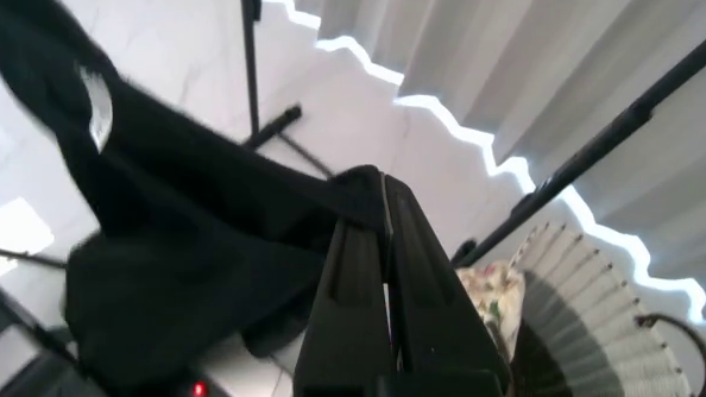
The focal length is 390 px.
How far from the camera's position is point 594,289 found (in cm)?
74.0

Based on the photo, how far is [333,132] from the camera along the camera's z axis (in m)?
1.324

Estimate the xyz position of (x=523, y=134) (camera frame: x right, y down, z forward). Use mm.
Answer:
(547, -205, 1243)

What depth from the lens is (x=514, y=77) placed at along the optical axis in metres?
1.184

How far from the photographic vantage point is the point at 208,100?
1299 mm

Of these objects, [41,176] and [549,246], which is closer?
[549,246]

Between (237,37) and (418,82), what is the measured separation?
712 millimetres

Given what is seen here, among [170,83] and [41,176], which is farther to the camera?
[170,83]

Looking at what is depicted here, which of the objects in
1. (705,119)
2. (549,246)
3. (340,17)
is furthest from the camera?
(340,17)

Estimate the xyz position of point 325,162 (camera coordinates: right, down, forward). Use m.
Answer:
(-0.092, -0.120, 1.263)

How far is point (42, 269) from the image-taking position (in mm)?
954

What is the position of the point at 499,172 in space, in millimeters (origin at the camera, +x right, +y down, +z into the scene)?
(512, -90, 1355)

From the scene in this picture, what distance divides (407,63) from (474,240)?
2.152 feet

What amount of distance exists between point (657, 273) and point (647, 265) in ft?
0.125

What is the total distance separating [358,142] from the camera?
1.324m

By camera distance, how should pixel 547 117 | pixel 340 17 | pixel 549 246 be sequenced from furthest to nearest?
pixel 340 17
pixel 547 117
pixel 549 246

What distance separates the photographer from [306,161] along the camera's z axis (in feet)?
4.092

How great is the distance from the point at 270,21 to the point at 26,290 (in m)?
1.208

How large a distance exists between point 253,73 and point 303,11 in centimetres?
70.4

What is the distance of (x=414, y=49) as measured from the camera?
1299mm

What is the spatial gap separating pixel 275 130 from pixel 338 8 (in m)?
0.544

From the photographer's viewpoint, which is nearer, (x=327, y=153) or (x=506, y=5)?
(x=506, y=5)

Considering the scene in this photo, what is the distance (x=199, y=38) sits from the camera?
1421mm
